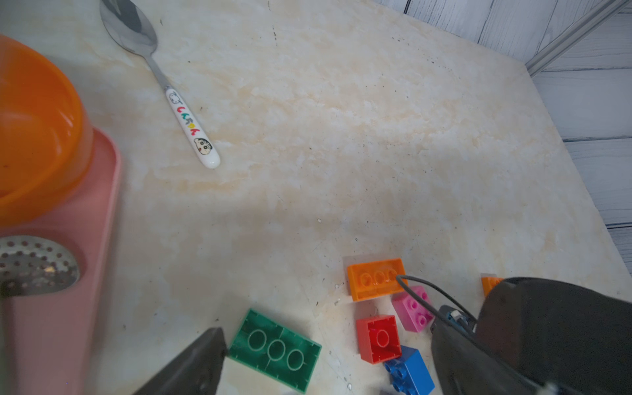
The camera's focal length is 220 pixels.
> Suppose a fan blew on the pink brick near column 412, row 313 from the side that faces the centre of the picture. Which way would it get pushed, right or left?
Right
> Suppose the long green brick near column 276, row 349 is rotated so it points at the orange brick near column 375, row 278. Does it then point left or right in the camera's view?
Right
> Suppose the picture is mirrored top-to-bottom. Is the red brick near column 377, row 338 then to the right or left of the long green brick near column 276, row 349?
Right
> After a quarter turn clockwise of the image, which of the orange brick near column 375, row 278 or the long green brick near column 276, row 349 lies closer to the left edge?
The long green brick
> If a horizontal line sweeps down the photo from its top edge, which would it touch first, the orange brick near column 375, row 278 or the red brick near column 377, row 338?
The orange brick
